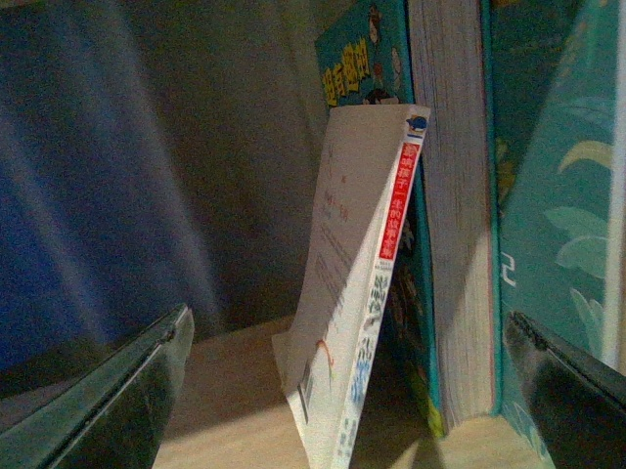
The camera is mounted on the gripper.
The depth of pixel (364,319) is 16.5 cm.
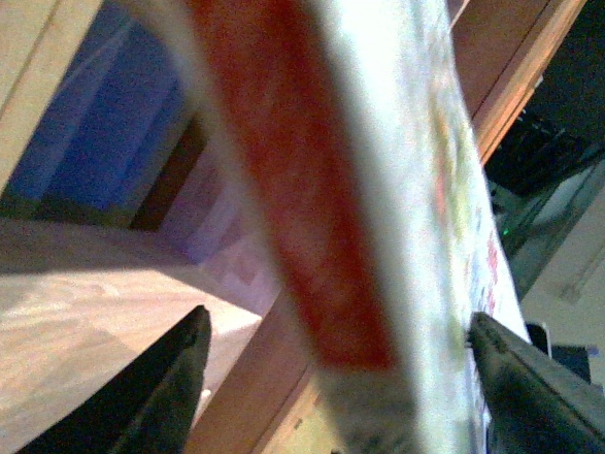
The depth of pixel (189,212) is 81.1 cm.
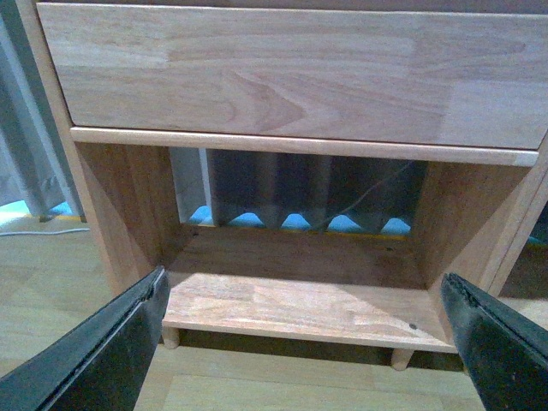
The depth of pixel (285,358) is 71.8 cm.
